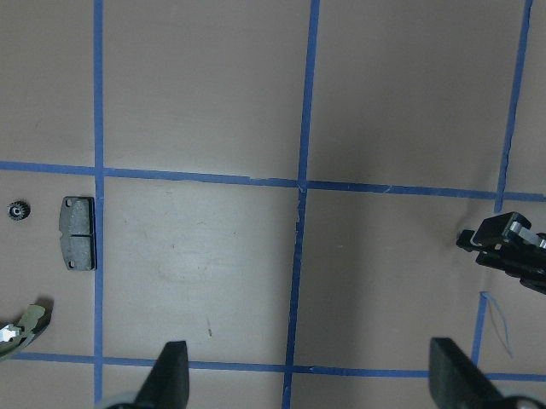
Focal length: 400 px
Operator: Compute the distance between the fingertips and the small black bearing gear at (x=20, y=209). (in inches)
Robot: From the end effector fingertips to the small black bearing gear at (x=20, y=209) it is 17.1 in.
